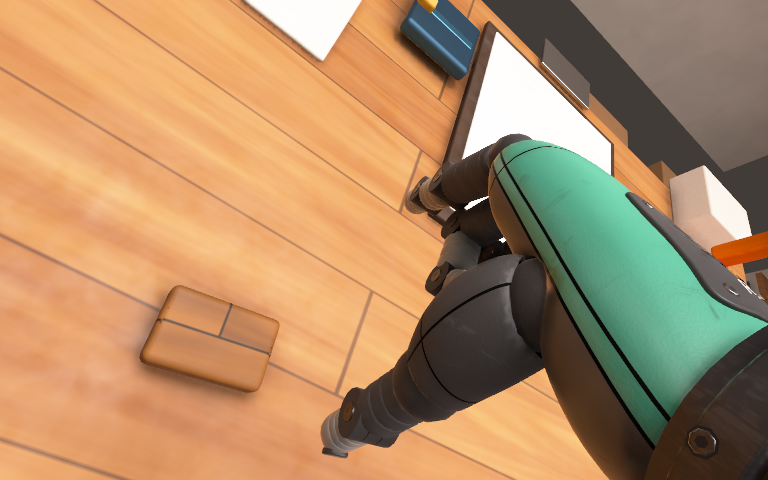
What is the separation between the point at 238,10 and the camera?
1.559 ft

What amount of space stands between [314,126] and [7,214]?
0.282 meters

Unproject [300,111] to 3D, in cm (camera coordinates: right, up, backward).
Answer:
(-9.3, 14.4, -47.7)

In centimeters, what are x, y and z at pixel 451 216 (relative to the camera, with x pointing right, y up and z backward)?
(3.0, 1.1, -19.3)

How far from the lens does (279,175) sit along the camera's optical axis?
1.426ft

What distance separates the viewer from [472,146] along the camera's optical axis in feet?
1.991

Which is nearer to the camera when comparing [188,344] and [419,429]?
[188,344]

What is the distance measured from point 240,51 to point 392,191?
226mm

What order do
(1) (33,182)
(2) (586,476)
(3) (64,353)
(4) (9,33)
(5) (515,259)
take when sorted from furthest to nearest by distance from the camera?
(2) (586,476)
(4) (9,33)
(1) (33,182)
(3) (64,353)
(5) (515,259)

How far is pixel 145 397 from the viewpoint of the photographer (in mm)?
310

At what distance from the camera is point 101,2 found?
390 mm

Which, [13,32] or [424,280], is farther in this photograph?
[424,280]

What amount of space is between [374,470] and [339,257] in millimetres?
202

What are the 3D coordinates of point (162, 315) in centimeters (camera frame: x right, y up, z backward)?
(-16.2, -5.5, -31.3)

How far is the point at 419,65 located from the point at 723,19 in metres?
3.684

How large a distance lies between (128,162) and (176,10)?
183mm

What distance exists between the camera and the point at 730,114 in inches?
142.22

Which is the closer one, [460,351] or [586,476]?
[460,351]

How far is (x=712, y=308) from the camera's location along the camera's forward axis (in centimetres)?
7.3

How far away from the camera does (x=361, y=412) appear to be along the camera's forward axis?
140 mm

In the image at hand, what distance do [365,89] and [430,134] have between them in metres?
0.109

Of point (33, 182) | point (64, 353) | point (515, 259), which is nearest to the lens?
point (515, 259)

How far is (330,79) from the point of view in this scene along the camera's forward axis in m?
0.519
